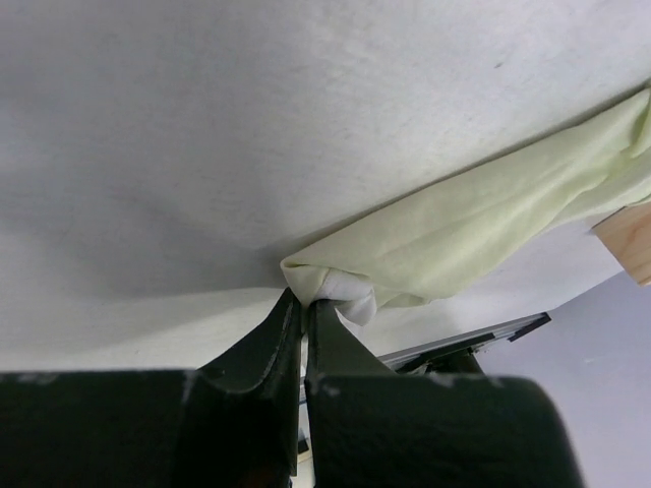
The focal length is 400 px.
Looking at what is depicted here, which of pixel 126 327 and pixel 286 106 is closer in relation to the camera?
pixel 286 106

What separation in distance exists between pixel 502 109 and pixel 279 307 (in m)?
0.09

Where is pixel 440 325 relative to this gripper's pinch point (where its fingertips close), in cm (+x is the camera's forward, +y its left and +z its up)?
(22.5, -11.5, -5.5)

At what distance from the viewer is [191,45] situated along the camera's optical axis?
6.2cm

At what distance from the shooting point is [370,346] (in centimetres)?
32.1

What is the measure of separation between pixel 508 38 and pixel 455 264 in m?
0.09

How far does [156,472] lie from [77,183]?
65 mm

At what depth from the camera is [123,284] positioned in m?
0.11

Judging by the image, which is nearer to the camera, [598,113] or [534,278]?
[598,113]

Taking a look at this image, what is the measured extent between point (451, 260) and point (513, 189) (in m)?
0.03

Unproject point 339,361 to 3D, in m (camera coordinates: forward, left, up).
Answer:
(0.080, -0.003, -0.023)

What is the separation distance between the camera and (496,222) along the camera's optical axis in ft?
0.50

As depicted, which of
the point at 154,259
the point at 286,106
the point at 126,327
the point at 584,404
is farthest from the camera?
the point at 584,404

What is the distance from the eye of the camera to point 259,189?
3.93 inches

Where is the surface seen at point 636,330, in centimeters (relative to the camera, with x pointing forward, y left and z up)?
(67.1, -53.1, -14.0)

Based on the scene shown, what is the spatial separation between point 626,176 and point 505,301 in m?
0.26

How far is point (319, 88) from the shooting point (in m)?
0.08

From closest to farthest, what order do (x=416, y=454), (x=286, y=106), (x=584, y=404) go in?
(x=416, y=454) < (x=286, y=106) < (x=584, y=404)

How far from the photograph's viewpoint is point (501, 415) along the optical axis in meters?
0.03

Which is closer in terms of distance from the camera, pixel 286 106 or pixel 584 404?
pixel 286 106

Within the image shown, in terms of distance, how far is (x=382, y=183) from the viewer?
0.12 meters

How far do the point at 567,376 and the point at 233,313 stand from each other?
799 millimetres

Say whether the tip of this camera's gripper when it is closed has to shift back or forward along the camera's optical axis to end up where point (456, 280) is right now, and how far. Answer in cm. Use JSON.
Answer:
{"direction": "forward", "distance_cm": 1.9}

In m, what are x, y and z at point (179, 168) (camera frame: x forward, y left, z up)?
(0.083, 0.030, 0.017)

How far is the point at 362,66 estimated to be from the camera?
0.262 feet

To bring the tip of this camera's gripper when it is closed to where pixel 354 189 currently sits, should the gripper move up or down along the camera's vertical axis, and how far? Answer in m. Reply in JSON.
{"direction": "up", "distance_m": 0.034}

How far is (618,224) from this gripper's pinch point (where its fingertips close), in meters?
0.25
